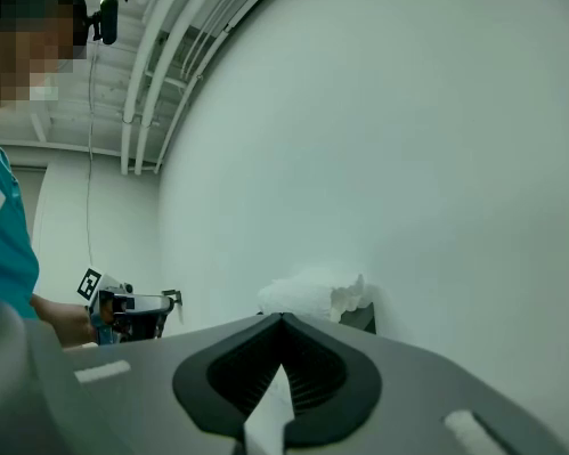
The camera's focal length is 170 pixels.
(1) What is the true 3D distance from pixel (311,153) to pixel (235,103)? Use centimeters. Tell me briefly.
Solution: About 49.3 cm apart.
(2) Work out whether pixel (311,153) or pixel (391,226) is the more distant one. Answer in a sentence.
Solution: It would be pixel (311,153).
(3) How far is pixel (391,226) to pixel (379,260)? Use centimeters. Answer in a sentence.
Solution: They're about 5.3 cm apart.
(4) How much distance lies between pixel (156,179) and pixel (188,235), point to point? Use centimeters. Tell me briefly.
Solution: Just about 177.2 cm.
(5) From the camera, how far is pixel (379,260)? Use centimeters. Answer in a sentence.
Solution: It's about 23.0 cm away.
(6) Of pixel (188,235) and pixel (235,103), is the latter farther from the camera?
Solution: no
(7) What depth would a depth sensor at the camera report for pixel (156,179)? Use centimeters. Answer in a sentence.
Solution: It's roughly 196.3 cm from the lens.
